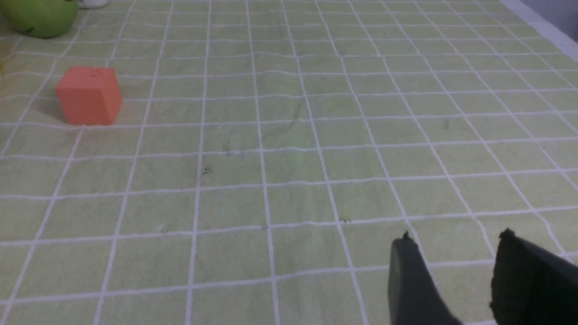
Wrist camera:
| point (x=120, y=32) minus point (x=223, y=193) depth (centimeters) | 19.8 |
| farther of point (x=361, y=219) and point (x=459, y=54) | point (x=459, y=54) |
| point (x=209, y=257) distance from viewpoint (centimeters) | 25.6 |
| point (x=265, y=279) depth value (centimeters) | 24.4 |
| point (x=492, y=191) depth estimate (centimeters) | 31.2 |
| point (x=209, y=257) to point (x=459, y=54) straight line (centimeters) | 38.0 |
